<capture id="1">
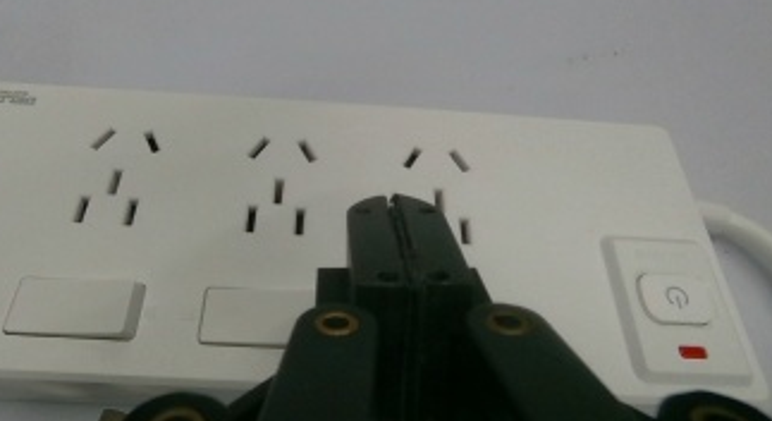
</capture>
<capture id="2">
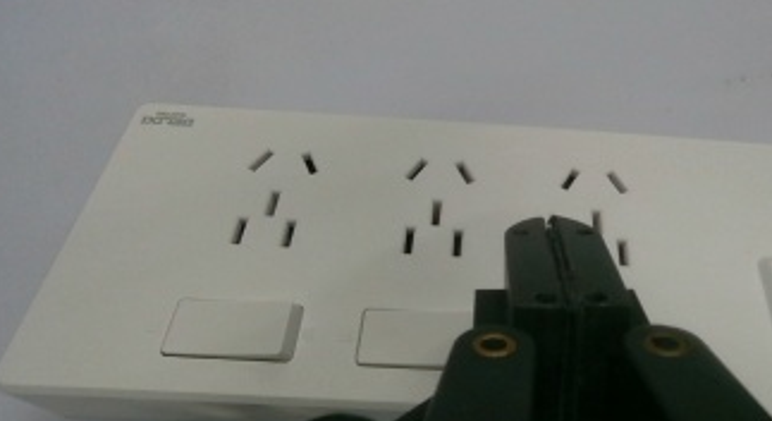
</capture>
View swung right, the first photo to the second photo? no
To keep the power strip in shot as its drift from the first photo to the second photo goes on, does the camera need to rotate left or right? right
